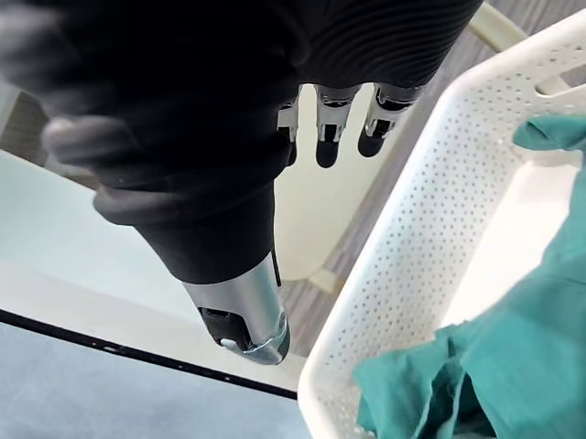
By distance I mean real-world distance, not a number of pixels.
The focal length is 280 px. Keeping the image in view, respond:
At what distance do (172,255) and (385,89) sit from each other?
0.350 ft

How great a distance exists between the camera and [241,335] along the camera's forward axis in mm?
75

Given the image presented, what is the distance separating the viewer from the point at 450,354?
0.728 feet

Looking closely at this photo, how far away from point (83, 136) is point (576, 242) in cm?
26.1

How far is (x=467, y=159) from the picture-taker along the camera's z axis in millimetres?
305

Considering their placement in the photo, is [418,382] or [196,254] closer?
[196,254]

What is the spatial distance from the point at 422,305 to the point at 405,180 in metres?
0.138

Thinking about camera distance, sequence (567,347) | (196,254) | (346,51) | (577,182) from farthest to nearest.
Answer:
(577,182) → (567,347) → (346,51) → (196,254)

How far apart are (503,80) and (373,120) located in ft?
0.670

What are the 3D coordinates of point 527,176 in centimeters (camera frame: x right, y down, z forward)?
(25.9, -5.5, 29.5)

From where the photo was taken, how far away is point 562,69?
0.688ft

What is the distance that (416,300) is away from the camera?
11.84 inches

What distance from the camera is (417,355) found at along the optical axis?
0.753 feet

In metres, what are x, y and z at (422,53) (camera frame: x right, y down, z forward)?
(0.041, -0.053, 0.083)

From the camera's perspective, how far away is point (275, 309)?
79 millimetres

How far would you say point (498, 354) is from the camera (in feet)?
0.539

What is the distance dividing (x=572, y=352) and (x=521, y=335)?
0.024 meters

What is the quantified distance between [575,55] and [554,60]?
16mm

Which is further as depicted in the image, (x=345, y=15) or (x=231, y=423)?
(x=231, y=423)

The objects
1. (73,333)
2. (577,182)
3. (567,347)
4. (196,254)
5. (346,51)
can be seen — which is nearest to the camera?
(196,254)

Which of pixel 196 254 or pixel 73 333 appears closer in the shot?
pixel 196 254

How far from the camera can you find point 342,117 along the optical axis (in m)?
0.140

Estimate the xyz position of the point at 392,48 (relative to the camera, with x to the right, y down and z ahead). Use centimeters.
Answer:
(3.0, -5.2, 8.0)
